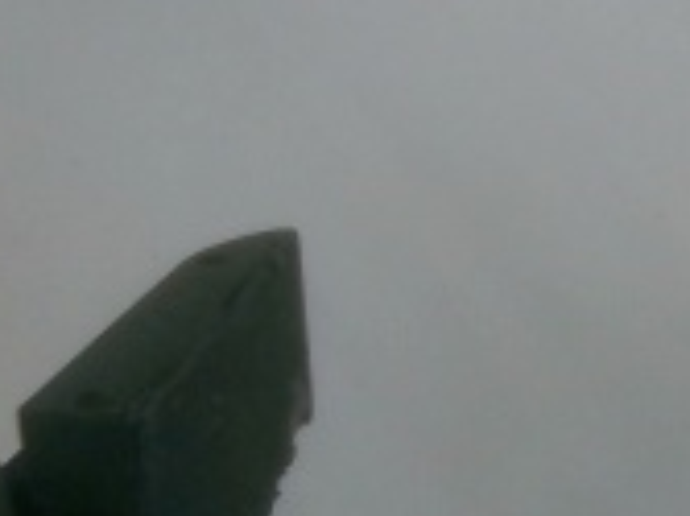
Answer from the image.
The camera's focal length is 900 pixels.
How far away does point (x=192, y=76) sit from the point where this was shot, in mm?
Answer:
261
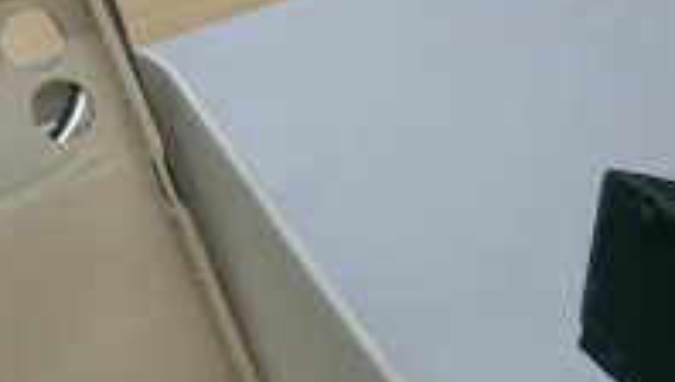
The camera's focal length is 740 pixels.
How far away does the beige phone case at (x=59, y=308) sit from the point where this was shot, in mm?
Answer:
194
